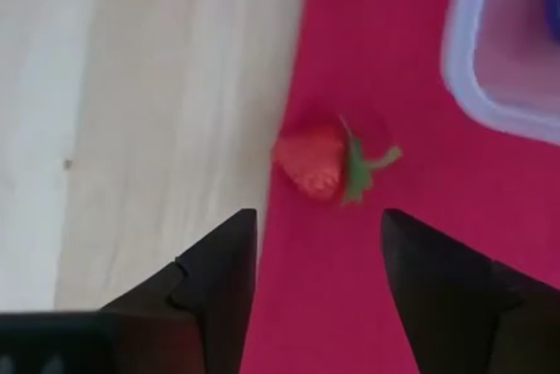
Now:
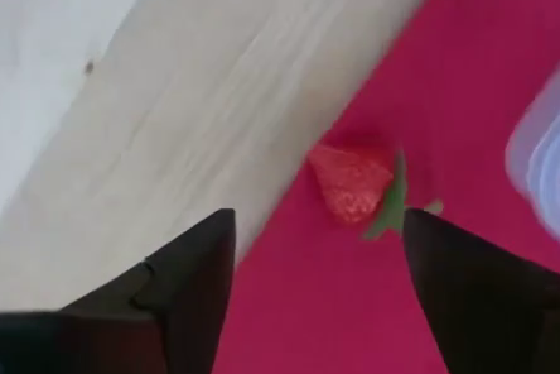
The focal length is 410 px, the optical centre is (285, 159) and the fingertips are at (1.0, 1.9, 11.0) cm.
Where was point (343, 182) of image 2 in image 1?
[305, 166]
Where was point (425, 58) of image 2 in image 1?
[332, 32]
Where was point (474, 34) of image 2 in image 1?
out of view
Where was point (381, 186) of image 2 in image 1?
[336, 156]
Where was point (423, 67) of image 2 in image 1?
[333, 40]
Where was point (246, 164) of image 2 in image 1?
[226, 186]
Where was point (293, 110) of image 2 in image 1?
[243, 124]
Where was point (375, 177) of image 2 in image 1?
[328, 151]
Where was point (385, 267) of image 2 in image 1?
[365, 232]
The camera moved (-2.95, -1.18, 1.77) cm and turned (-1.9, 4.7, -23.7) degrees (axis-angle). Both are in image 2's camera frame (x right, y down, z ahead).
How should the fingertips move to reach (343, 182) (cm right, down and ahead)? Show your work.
Same point in image 1: (305, 166)
Lens distortion: small
With the camera's turn undone = (305, 166) rotated by (1.9, -4.7, 23.7) degrees = (271, 153)
Disparity in x = 271 - 343 = -72 px
Pixels from centre = 271 - 285 = -14 px
Depth = (focal length * move right - pixels from centre * move ahead) / disparity = (410 * (-2.95) - (-14) * 1.77) / (-72) = (-1209.5 - (-24.78)) / (-72) = -1184.72 / (-72) = 16.5 cm
Right of the camera = (x - centre x) * depth / focal length = (343 - 285) * 16.5 / 410 = 2.3 cm
Down from the camera = (y - centre y) * depth / focal length = (182 - 159) * 16.5 / 410 = 0.9 cm
From the fingertips = (right, down, depth) - fingertips = (2.3, 0.9, 16.5) - (1.0, 1.9, 11.0) = (1.3, -1.0, 5.5) cm
Between the fingers? no
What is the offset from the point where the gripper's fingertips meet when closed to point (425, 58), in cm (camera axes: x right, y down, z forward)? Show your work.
Same point in image 1: (332, 32)
Lens distortion: small
With the camera's turn undone = (332, 32) rotated by (1.9, -4.7, 23.7) degrees = (349, 42)
Disparity in x = 349 - 425 = -76 px
Pixels from centre = 349 - 285 = 64 px
Depth = (focal length * move right - pixels from centre * move ahead) / disparity = (410 * (-2.95) - 64 * 1.77) / (-76) = (-1209.5 - 113.28) / (-76) = -1322.78 / (-76) = 17.4 cm
Right of the camera = (x - centre x) * depth / focal length = (425 - 285) * 17.4 / 410 = 5.9 cm
Down from the camera = (y - centre y) * depth / focal length = (58 - 159) * 17.4 / 410 = -4.3 cm
From the fingertips = (right, down, depth) - fingertips = (5.9, -4.3, 17.4) - (1.0, 1.9, 11.0) = (4.9, -6.2, 6.4) cm
Between the fingers? no
